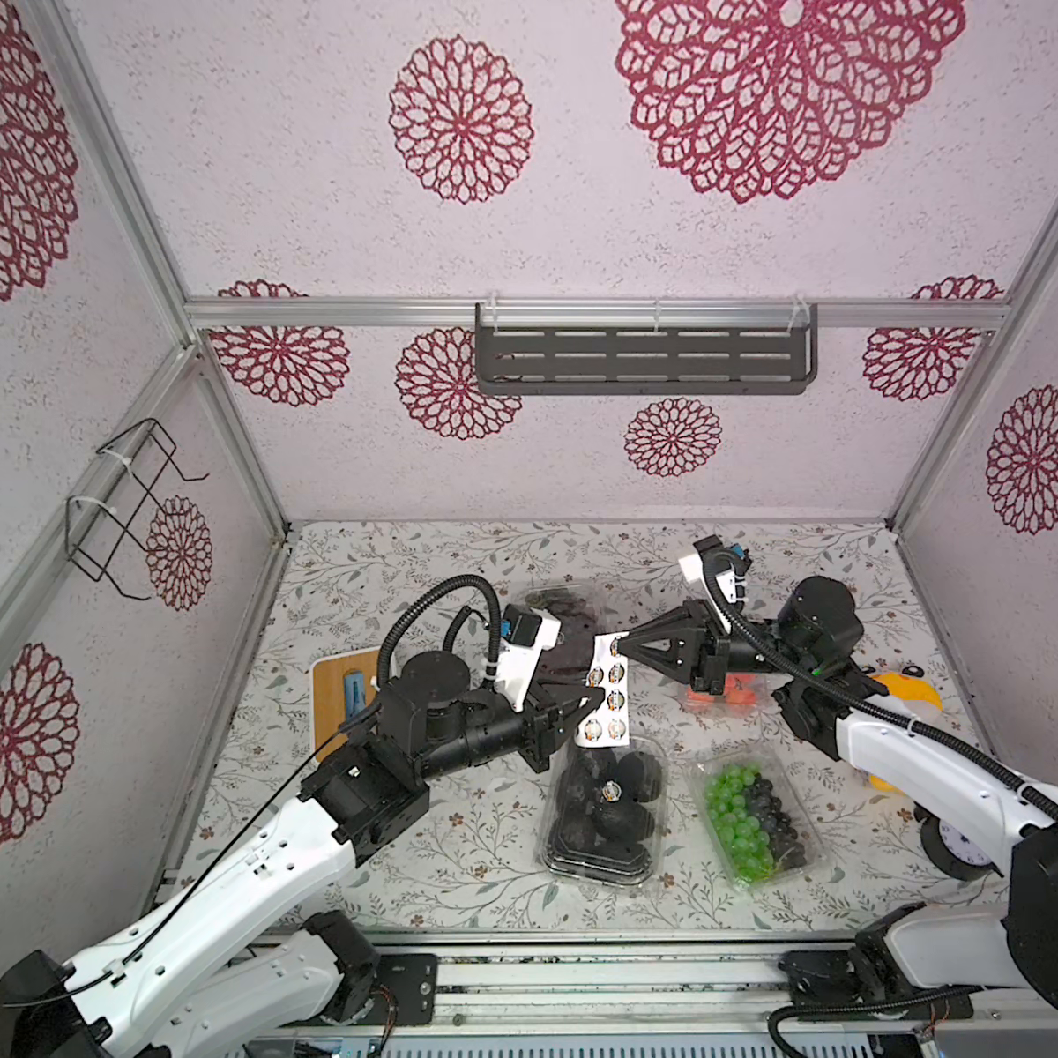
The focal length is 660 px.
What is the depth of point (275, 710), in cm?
99.4
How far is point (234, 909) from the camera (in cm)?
45.2
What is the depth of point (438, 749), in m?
0.57
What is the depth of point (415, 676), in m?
0.53
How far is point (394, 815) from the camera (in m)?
0.52
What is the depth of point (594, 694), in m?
0.66
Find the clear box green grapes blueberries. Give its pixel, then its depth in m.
(761, 827), 0.832 m
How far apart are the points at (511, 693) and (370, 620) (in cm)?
55.0
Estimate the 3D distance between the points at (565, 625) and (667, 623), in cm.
34.1
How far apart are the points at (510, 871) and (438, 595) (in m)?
0.50
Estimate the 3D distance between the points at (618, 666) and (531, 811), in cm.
32.7
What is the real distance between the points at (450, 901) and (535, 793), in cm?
17.4
